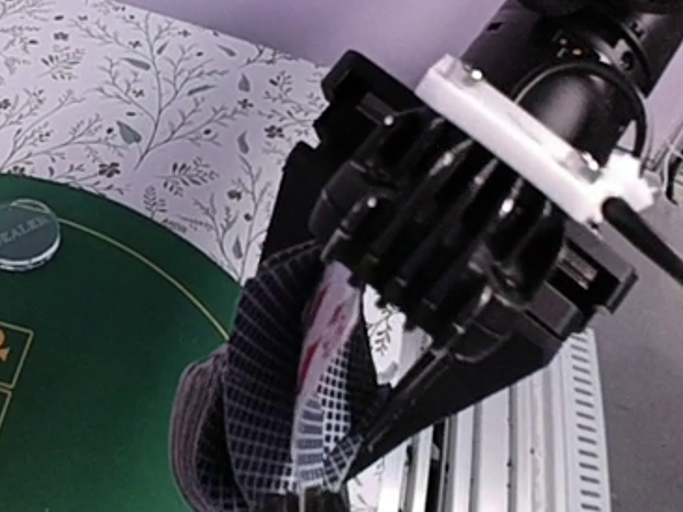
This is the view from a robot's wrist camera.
From the camera, how far is the spot at (598, 380)? No need to be exact. Answer: Approximately 0.49 m.
From the camera, how far is the spot at (19, 197)? No need to be exact. Answer: Approximately 0.43 m.
From the camera, how far is the spot at (385, 329)? No need to be exact. Answer: Approximately 0.46 m.
From the camera, how far is the spot at (234, 68)? No need to be exact. Answer: Approximately 0.63 m.
